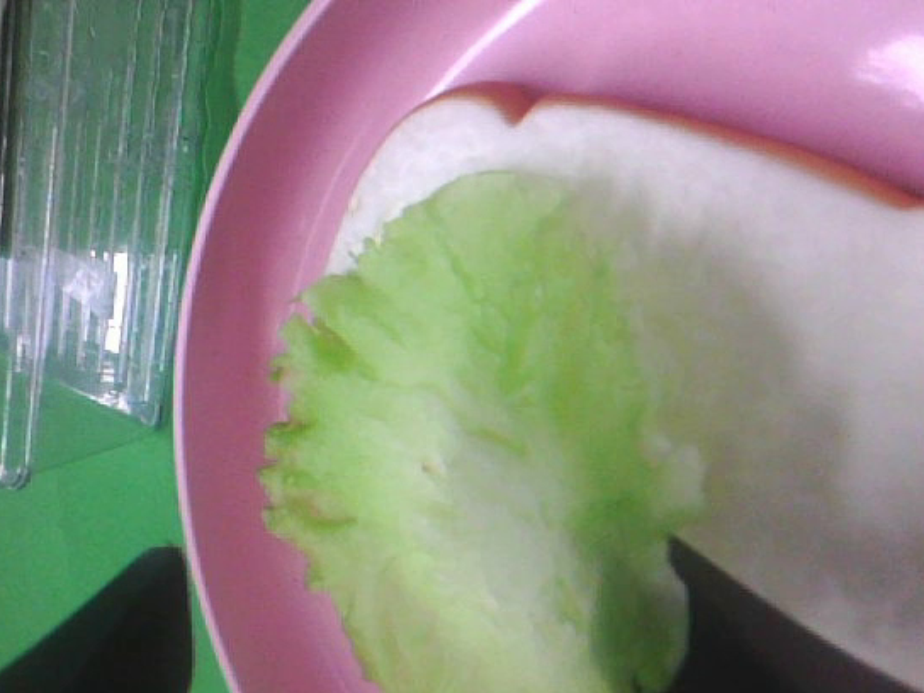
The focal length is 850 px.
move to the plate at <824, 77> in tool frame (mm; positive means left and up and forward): [-67, 68, 35]
